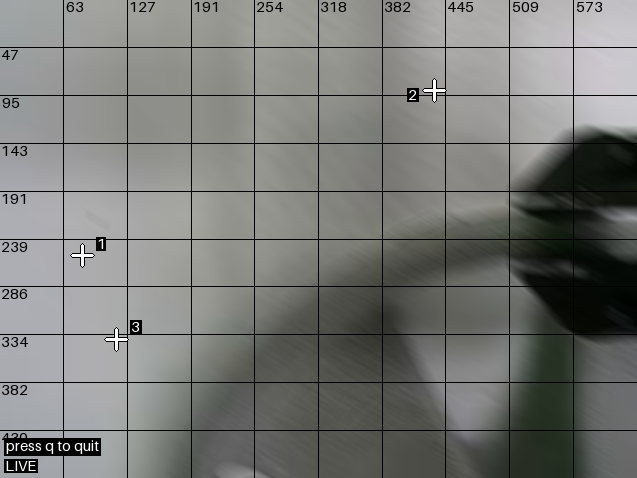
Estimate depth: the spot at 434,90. 17.7 cm
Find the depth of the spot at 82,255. 19.3 cm
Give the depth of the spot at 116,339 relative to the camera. 19.5 cm
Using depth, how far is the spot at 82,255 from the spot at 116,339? 4.0 cm
